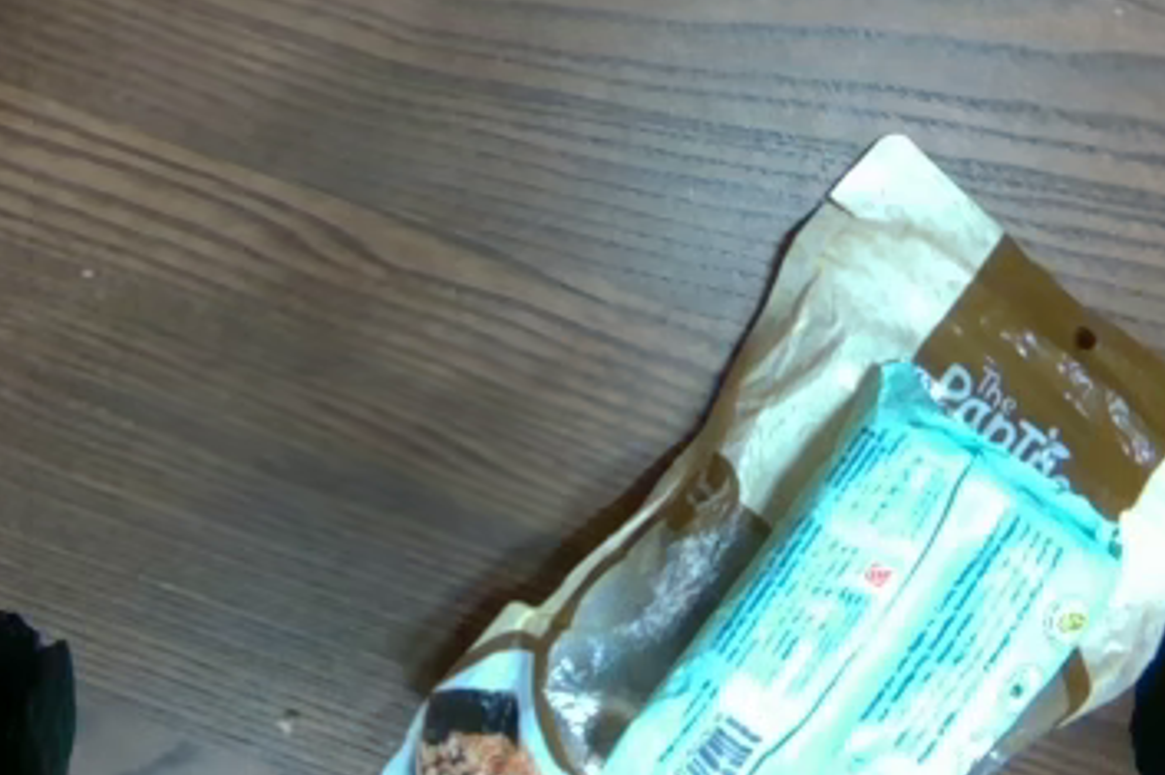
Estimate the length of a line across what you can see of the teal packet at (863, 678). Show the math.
Real size ≈ 6.9 cm
Opposite edges: (734, 590), (984, 761)
Size in pixels = √((984 - 734)² + (761 - 590)²) = 303 px
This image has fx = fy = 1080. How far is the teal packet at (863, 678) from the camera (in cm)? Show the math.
Depth = focal length · real size / size in pixels = 1080 · 6.9 / 303 = 24.6 cm
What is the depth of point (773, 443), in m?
0.274
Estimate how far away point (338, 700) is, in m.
0.306
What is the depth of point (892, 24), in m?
0.296
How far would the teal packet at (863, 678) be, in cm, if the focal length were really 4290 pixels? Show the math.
Depth = focal length · real size / size in pixels = 4290 · 6.9 / 303 = 97.7 cm
